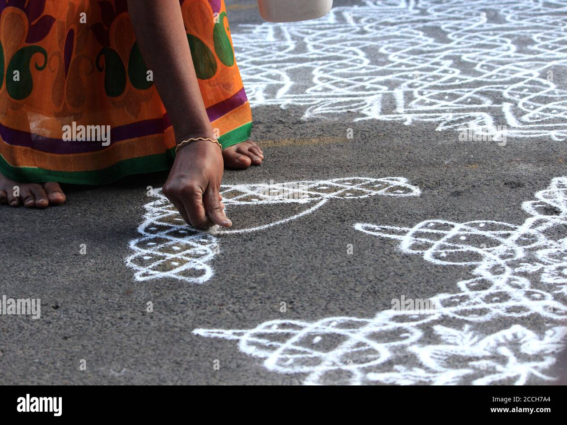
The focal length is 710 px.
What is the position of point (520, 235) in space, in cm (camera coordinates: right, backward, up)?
(72, -213, -7)

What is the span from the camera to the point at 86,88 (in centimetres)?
267

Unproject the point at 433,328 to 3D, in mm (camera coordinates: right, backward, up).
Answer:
(364, -1708, -280)

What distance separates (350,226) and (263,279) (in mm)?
417

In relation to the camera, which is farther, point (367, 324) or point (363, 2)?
point (363, 2)

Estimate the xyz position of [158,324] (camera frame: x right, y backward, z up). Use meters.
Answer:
(-0.31, -1.78, -0.28)

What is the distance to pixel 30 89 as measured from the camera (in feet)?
8.59

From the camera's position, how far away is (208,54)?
279 cm

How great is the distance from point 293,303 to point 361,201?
0.70m

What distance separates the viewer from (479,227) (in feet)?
7.20

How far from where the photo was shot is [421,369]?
61.5 inches

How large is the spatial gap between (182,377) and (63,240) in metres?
0.90

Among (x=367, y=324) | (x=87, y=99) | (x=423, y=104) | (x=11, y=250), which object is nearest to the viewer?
(x=367, y=324)

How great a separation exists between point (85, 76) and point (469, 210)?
1494 mm

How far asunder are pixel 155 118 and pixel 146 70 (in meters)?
0.19

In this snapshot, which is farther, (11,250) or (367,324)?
(11,250)

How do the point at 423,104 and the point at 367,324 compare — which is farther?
the point at 423,104

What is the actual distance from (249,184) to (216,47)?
1.92 ft

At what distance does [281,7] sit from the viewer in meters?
2.69

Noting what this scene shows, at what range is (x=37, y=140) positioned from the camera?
8.65ft

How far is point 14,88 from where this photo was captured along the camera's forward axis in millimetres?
2612

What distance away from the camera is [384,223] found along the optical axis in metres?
2.27

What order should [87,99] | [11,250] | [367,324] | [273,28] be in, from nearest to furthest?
[367,324] → [11,250] → [87,99] → [273,28]
